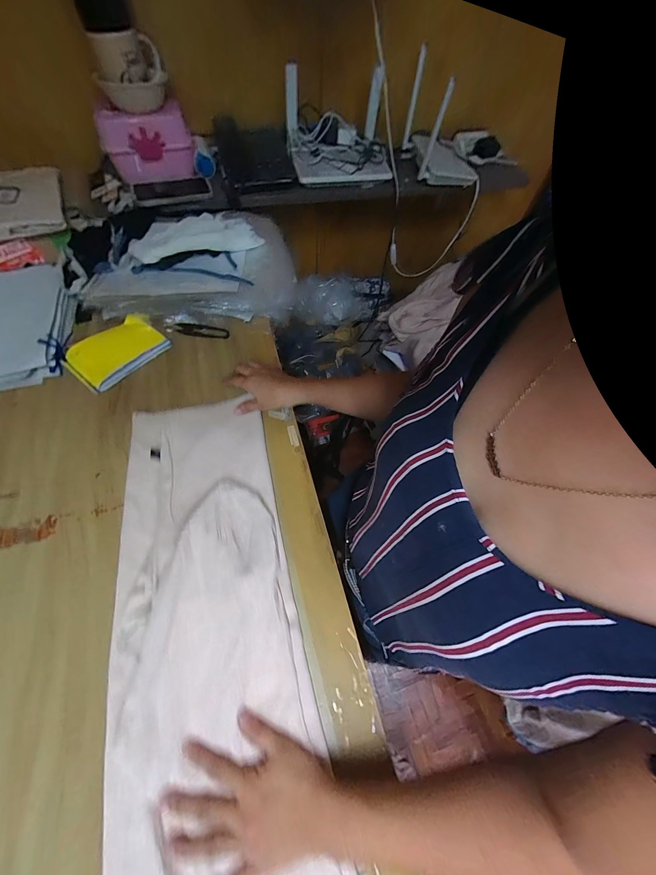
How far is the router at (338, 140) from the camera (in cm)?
68.7
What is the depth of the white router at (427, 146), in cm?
72.5
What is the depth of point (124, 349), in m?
0.51
